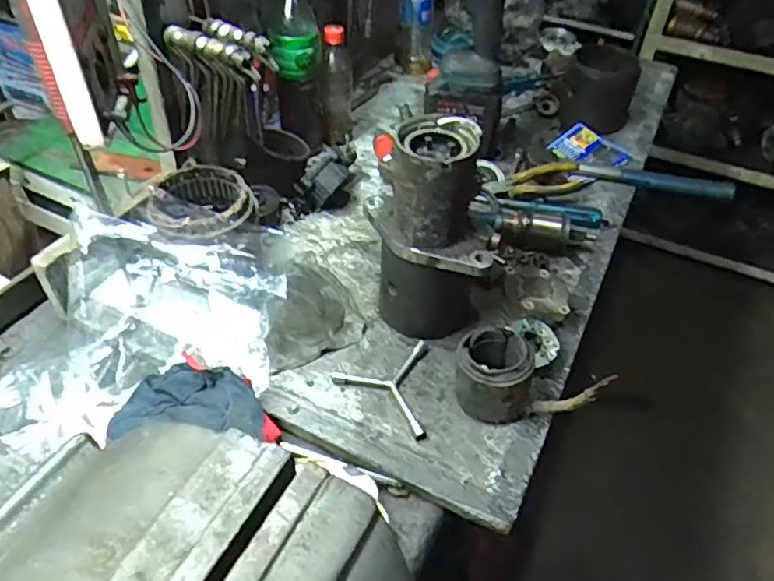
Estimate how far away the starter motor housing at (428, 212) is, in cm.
67.3
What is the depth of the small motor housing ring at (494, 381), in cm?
64.8
